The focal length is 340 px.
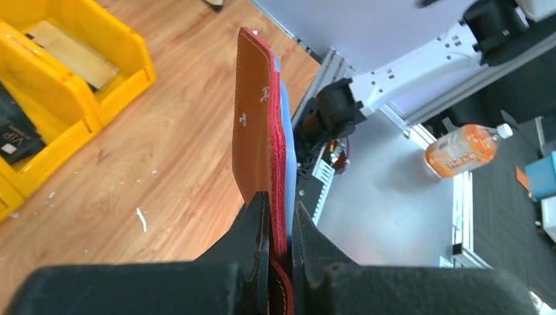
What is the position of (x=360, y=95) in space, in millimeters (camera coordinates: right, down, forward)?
(137, -102, 554)

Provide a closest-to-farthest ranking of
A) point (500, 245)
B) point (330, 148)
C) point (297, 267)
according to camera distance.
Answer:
point (297, 267), point (330, 148), point (500, 245)

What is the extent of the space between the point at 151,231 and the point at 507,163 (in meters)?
3.959

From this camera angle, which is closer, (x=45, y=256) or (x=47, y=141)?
(x=45, y=256)

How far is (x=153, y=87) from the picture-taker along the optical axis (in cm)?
53.7

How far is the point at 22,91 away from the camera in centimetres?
42.4

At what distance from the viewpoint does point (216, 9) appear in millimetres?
690

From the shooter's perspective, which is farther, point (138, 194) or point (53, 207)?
point (138, 194)

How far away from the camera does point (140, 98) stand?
0.516m

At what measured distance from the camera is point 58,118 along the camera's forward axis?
43.7 centimetres

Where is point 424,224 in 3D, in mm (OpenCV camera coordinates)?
(345, 158, 783)

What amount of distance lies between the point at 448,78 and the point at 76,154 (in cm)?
79.2

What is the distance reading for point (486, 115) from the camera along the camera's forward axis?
2.287 m

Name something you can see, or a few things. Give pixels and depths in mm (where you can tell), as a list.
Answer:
- card holder (260, 121)
- tan-gold card (72, 53): 479 mm

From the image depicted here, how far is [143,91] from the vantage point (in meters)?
0.525

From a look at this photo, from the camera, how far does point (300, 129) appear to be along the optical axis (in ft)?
2.149

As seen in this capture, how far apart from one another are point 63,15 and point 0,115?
170mm

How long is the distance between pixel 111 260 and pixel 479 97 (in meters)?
2.654
